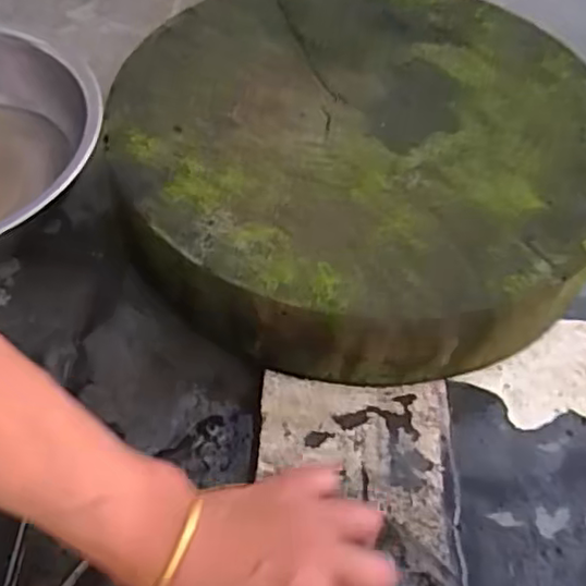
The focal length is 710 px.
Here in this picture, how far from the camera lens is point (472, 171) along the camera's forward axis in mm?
629

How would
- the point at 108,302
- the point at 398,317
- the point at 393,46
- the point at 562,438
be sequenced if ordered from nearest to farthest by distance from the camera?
the point at 398,317
the point at 562,438
the point at 108,302
the point at 393,46

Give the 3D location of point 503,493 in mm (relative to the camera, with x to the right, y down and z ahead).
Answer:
(158, 151, 541)

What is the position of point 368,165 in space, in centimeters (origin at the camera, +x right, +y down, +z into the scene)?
(6.6, -11.2, 62.6)

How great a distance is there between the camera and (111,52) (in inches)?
34.52

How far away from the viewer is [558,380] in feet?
1.98

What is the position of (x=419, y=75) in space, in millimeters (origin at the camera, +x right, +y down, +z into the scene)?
(124, -213, 710)

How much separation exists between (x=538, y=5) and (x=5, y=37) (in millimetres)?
741

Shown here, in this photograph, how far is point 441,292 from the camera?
1.736 ft

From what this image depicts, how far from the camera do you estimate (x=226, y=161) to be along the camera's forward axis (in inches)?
24.30

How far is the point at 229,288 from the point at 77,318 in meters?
0.20

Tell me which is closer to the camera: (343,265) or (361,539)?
(361,539)

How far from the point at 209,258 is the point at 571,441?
32.0 centimetres

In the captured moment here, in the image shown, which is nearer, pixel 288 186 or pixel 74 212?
pixel 288 186

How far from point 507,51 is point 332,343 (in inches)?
15.04

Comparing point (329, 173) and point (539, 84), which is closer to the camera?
point (329, 173)

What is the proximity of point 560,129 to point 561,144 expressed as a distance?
20 millimetres

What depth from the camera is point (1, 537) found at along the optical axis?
1.593 feet

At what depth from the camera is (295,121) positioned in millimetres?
661

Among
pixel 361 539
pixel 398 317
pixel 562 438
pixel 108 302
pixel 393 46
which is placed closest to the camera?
pixel 361 539

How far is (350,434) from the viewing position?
560mm

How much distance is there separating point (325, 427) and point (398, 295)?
0.12 metres

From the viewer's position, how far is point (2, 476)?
0.29 metres
